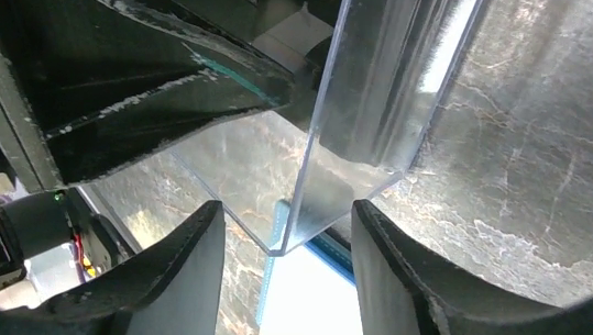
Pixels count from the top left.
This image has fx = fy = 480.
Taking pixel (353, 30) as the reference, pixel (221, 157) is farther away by 15.8 cm.
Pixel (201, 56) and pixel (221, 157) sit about 13.3 cm from each other.
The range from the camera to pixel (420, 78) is 13.7 cm.
